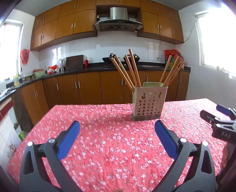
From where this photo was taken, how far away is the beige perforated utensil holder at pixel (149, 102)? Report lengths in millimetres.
328 millimetres
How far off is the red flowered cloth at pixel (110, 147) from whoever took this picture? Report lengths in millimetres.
234 millimetres
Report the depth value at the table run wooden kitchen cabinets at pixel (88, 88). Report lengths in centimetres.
144.2 centimetres
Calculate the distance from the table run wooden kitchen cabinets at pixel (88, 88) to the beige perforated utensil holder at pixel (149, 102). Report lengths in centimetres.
127.3 centimetres
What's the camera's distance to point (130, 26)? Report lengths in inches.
55.0 inches
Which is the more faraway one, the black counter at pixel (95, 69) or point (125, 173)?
the black counter at pixel (95, 69)
